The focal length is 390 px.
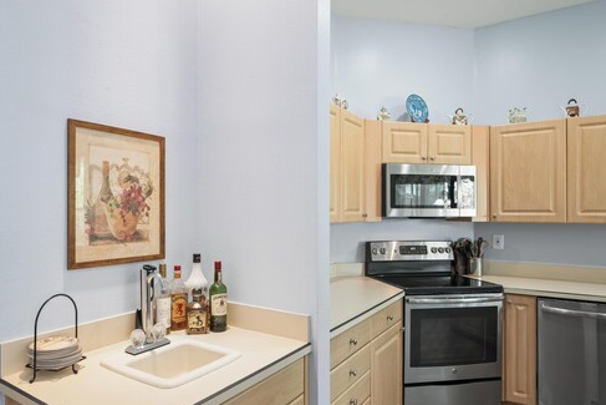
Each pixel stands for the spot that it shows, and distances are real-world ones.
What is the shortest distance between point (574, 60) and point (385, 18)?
149 cm

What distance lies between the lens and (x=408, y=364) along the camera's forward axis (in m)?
2.66

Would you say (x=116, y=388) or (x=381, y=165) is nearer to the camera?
(x=116, y=388)

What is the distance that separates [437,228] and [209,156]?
90.7 inches

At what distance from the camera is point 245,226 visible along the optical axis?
5.83ft

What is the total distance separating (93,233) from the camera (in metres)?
1.46

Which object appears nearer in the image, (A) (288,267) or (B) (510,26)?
(A) (288,267)

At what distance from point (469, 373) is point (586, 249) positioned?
4.47ft

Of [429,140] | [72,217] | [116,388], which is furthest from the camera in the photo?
[429,140]

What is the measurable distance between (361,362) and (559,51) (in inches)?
115

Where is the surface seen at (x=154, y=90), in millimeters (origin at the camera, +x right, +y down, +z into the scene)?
(-664, -500, 1717)

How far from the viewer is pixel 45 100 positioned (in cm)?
132

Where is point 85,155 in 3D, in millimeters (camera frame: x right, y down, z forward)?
(-829, -180, 1433)

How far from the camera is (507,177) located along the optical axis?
3.22 meters

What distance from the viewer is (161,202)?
1722 millimetres

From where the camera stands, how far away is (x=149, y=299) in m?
1.54

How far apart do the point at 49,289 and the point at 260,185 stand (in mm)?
910

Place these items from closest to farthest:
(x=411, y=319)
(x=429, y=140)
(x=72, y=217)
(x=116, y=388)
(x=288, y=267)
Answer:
(x=116, y=388) → (x=72, y=217) → (x=288, y=267) → (x=411, y=319) → (x=429, y=140)

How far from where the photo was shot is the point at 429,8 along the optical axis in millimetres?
3248

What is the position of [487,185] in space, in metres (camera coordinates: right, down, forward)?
(1.44, -0.14, 3.28)

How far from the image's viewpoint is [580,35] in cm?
329

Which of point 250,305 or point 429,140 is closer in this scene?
point 250,305

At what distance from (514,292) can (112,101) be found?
2.80m
